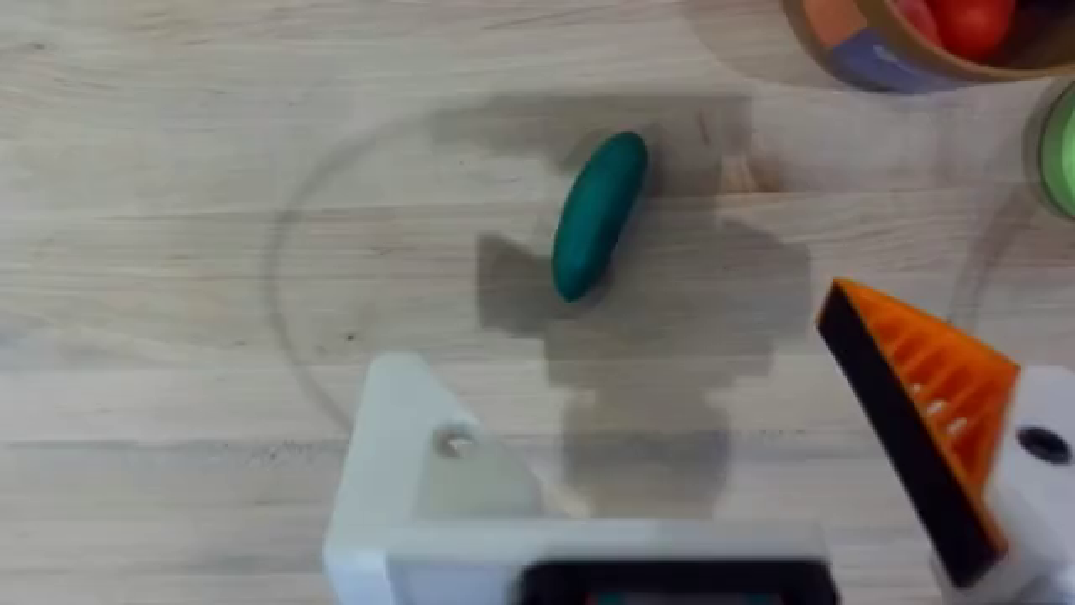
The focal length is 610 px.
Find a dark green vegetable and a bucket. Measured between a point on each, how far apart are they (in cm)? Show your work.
Dark green vegetable: at (607, 187), depth ≈ 29.6 cm
Bucket: at (864, 41), depth ≈ 26.5 cm
Difference across the image ≈ 12.2 cm
Depth difference = 29.6 − 26.5 = 3.1 cm
Total distance = √(difference across the image² + depth difference²) = √(12.2² + 3.1²) = 12.6 cm
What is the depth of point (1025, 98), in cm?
32.9
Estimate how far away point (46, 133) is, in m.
0.361
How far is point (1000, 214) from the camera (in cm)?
33.5
